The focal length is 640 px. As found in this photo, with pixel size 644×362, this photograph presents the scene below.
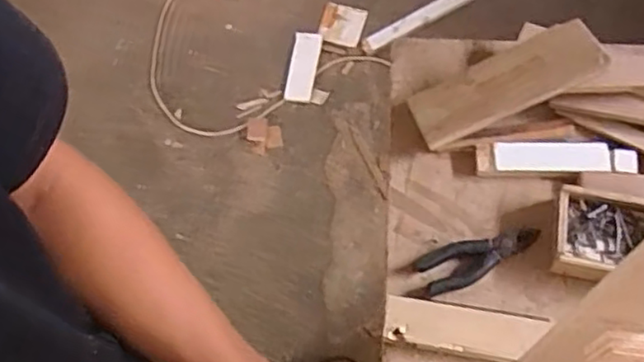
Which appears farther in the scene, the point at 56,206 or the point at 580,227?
the point at 580,227

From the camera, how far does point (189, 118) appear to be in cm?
169.0

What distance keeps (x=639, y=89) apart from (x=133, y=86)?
1327 mm

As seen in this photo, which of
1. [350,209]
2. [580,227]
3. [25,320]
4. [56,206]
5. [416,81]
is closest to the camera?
[25,320]

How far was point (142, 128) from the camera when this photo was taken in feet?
5.552

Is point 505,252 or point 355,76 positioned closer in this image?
point 505,252

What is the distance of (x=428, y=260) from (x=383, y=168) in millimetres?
913

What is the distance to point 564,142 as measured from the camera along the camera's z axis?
778 mm

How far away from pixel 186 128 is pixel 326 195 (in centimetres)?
41.8

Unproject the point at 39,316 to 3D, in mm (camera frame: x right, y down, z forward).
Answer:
(-160, 76, 361)

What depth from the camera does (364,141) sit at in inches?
65.84

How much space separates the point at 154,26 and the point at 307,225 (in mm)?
758

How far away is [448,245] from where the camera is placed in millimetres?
732

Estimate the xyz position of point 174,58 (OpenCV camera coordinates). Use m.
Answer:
(-0.410, -0.342, 1.778)

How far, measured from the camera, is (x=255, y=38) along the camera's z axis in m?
1.818

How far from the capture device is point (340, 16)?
1.860 metres

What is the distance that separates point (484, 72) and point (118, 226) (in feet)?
1.652

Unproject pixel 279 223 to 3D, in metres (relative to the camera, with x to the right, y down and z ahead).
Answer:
(-0.106, 0.103, 1.579)

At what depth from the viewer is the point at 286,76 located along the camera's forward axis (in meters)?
1.757

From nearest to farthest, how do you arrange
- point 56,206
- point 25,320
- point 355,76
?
1. point 25,320
2. point 56,206
3. point 355,76

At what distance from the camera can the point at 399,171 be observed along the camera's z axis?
0.779 metres

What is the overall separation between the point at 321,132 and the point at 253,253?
0.375 meters

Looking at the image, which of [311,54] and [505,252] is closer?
[505,252]
